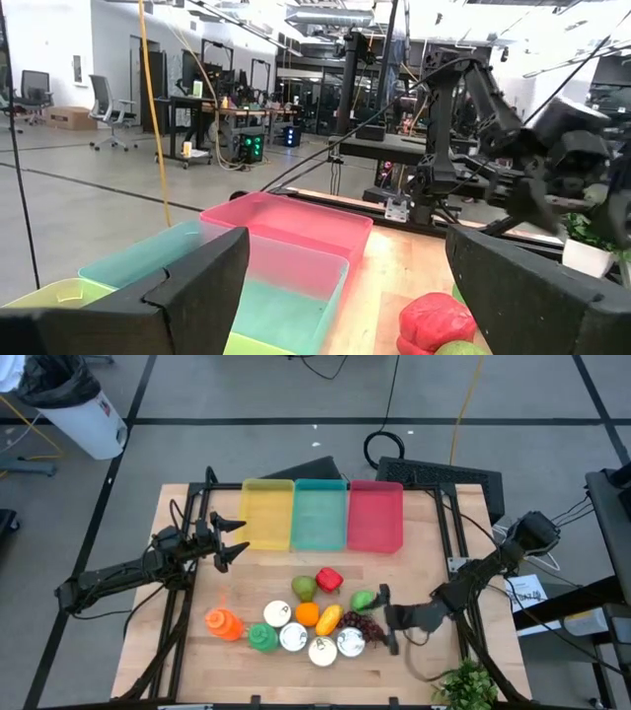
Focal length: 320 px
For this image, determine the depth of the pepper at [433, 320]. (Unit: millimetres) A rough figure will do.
322 mm.
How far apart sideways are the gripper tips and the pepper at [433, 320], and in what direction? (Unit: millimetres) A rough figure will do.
Right by 106 mm.
